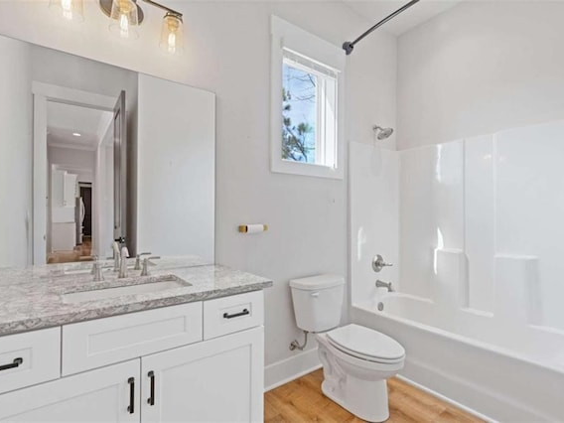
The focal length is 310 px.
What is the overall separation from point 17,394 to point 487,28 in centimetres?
339

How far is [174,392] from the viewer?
1.12 metres

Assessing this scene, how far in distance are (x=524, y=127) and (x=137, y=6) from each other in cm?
255

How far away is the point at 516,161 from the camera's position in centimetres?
224

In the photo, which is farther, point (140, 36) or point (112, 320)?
point (140, 36)

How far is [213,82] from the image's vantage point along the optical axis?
1819 millimetres

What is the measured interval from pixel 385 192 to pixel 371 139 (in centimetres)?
50

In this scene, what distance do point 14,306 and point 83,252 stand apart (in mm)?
532

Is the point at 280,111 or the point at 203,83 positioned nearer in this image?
the point at 203,83

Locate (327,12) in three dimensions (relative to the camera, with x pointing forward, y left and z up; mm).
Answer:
(2391, -344, 1529)

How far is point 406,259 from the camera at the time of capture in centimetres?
290

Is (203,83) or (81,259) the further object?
(203,83)

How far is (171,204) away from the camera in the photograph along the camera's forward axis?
1.70 meters

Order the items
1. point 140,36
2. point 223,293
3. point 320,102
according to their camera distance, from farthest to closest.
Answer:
point 320,102 > point 140,36 > point 223,293

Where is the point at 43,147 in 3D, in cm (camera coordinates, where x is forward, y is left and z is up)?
(135, 107, 29)

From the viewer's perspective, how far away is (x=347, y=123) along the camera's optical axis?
255 cm

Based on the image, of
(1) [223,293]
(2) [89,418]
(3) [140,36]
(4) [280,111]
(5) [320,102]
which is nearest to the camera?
(2) [89,418]

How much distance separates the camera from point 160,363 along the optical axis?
108cm

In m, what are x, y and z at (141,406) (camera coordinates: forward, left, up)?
(1.04, 0.48, -0.66)

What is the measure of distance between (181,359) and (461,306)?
7.37 ft

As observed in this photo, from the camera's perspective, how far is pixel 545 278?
211 centimetres

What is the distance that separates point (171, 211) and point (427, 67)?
2552 millimetres

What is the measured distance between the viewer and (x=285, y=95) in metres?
2.28
